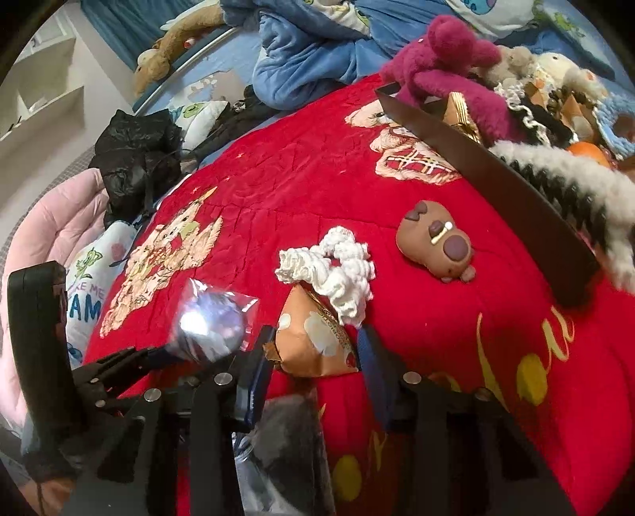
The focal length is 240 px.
Estimate the camera's range to the spot at pixel 405,88. Give it in centimeters. A rough figure will do. -> 19 cm
i need the depth for the spot at pixel 430,391
Give it in centimeters. A rough figure will do. -> 6 cm
If I'm looking through this camera, how far away is the spot at pixel 138,223? Give it in centimeters. A rough figure will do. -> 69 cm
